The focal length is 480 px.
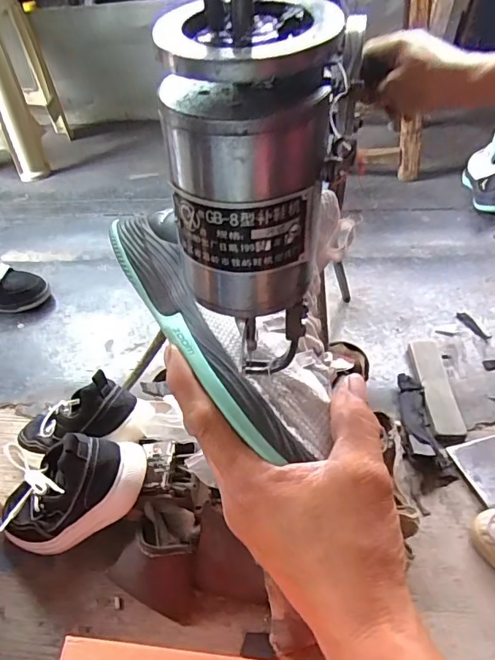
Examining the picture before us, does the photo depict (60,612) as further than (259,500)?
Yes

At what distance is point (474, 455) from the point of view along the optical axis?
74.4 centimetres

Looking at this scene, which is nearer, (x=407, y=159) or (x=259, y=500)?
(x=259, y=500)

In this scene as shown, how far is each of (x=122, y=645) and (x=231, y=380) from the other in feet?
1.15

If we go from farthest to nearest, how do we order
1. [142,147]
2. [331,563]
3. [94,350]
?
[142,147]
[94,350]
[331,563]

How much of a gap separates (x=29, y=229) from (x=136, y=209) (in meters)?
0.28

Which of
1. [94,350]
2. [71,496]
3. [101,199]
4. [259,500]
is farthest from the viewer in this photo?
[101,199]

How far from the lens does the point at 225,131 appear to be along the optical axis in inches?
6.10

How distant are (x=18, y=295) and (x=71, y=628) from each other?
64.3 centimetres

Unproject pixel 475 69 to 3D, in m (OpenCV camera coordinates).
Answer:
(0.201, -0.230, 0.472)

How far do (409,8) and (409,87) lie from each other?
0.80 m

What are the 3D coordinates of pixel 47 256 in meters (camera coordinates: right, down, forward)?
(-0.476, -0.171, 1.125)

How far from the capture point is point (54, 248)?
1147 mm

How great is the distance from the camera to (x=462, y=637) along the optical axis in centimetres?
56.7

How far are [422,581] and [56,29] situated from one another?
4.912ft

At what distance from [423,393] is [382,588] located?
2.139ft

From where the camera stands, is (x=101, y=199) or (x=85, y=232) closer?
(x=85, y=232)

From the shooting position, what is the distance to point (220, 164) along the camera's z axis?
16.3 cm

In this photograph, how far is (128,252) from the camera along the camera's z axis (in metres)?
0.36

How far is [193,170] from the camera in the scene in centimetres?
16.9

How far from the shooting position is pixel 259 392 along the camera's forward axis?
10.44 inches

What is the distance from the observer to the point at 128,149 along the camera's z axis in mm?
1532

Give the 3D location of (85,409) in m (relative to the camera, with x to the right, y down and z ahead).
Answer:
(-0.213, 0.104, 0.610)
